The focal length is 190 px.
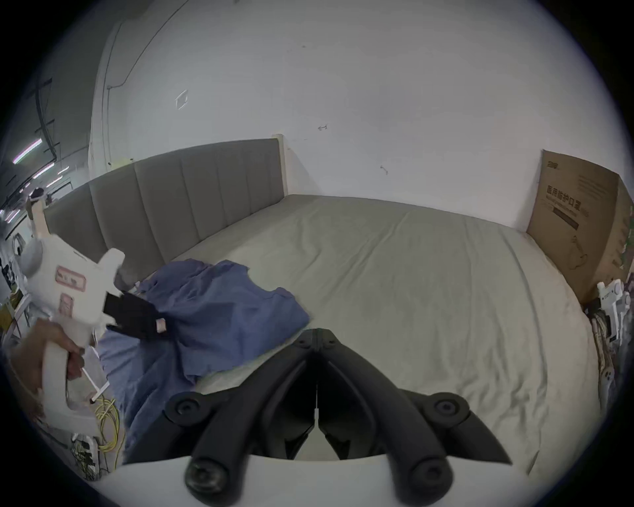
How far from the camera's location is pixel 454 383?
17.9 centimetres

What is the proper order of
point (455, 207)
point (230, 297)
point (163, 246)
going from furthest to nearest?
point (455, 207), point (163, 246), point (230, 297)

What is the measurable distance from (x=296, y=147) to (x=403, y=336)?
3.543 ft

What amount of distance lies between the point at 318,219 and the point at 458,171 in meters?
0.745

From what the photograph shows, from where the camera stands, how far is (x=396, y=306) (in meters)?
0.326

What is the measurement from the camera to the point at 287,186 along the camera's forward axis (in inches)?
44.75

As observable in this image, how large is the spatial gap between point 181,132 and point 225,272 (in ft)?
6.038

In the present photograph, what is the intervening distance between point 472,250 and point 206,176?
972mm

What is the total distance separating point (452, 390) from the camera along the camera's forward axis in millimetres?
171

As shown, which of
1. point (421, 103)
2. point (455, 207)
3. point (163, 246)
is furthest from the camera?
point (455, 207)

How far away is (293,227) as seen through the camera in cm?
66.4

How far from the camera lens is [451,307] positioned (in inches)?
11.93

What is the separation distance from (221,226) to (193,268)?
1.031ft

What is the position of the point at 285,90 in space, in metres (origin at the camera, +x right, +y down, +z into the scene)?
(-0.183, -0.954, 0.813)

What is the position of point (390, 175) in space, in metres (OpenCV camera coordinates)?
(0.378, -0.405, 0.867)

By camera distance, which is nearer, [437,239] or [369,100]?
[437,239]

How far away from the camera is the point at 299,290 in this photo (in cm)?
38.2

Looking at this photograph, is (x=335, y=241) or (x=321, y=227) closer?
(x=335, y=241)

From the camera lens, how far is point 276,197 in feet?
3.385

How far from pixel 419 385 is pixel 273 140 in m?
1.150

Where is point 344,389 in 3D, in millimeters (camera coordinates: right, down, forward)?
(11, 55, 63)

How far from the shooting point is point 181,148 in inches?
53.24
